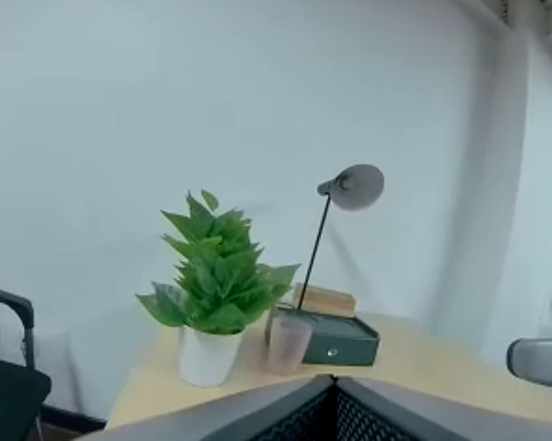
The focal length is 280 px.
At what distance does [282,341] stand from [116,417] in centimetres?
28.3

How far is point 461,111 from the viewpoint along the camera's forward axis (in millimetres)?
1229

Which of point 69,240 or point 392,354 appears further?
point 69,240

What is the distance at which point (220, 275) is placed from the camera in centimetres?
38.6

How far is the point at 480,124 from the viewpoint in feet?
4.126

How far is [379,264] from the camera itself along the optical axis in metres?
1.142

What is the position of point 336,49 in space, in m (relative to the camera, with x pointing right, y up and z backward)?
(0.232, 0.728, -1.090)

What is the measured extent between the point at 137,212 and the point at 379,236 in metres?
0.945

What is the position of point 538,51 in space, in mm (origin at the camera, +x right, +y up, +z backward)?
(1469, 1062, -1101)

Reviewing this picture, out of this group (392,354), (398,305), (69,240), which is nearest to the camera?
(392,354)

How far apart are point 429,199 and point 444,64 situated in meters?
0.731

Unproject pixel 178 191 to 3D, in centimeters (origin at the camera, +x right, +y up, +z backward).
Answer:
(-34.3, 10.3, -98.9)

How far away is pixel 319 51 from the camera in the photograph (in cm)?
107.8

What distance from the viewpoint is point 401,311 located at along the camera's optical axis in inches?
45.89

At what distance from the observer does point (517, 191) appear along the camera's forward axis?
1039 mm

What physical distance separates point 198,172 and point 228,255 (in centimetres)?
67.3

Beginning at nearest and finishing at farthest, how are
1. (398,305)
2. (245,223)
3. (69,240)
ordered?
(245,223) < (69,240) < (398,305)

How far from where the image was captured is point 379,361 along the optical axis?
1.988 ft

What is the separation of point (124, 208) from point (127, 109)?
1.134ft

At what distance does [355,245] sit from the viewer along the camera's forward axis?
1118 mm

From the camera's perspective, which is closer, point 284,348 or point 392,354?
point 284,348

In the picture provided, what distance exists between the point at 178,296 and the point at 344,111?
99.0 centimetres
